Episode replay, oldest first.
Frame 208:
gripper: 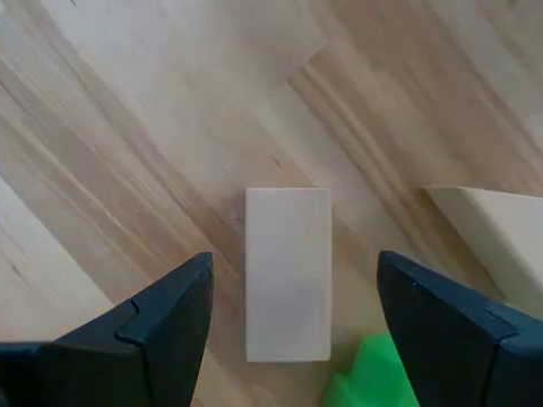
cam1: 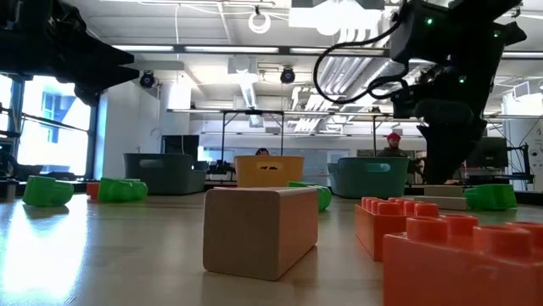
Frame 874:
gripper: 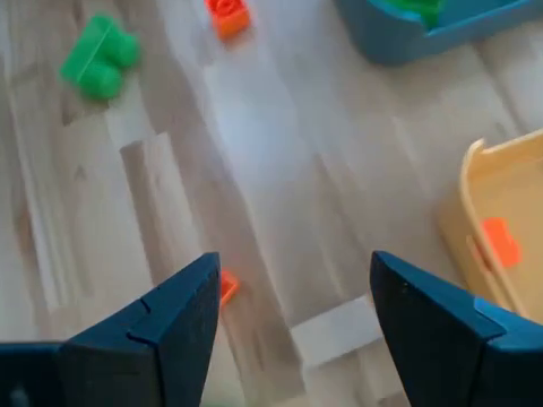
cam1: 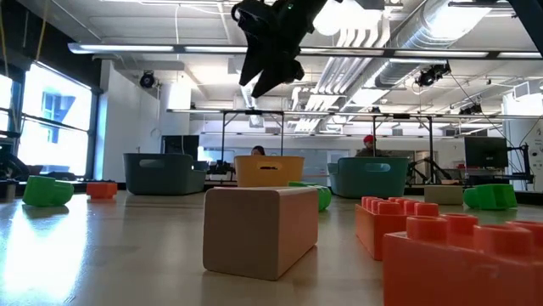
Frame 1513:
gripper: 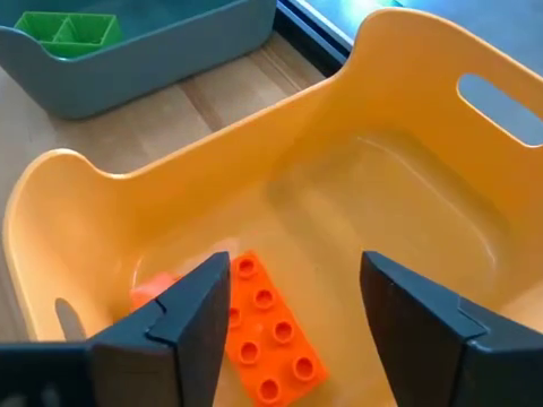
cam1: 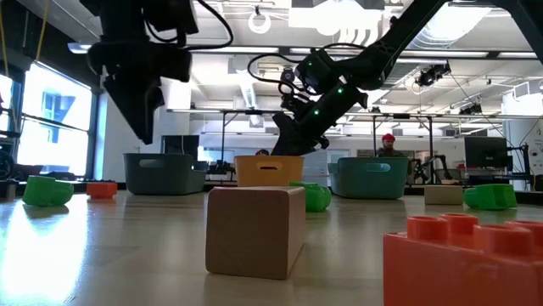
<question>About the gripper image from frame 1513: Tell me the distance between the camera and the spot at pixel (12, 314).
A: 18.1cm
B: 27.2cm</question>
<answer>A: 18.1cm</answer>
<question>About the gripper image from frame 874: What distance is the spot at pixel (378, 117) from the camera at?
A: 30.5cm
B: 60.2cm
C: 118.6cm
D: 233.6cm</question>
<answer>A: 30.5cm</answer>
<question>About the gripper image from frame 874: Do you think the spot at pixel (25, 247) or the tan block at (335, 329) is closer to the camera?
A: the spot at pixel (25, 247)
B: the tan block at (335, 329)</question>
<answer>B: the tan block at (335, 329)</answer>
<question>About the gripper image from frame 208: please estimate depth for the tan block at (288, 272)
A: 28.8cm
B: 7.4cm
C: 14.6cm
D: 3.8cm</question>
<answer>C: 14.6cm</answer>
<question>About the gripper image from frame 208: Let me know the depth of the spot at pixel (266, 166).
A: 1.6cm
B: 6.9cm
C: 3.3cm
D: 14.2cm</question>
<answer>D: 14.2cm</answer>
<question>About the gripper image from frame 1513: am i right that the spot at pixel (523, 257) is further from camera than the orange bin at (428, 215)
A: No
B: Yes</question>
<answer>A: No</answer>
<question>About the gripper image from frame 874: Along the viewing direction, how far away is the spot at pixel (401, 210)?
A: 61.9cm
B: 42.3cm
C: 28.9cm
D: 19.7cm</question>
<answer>C: 28.9cm</answer>
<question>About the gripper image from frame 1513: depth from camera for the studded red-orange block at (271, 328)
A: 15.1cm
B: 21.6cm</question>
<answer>A: 15.1cm</answer>
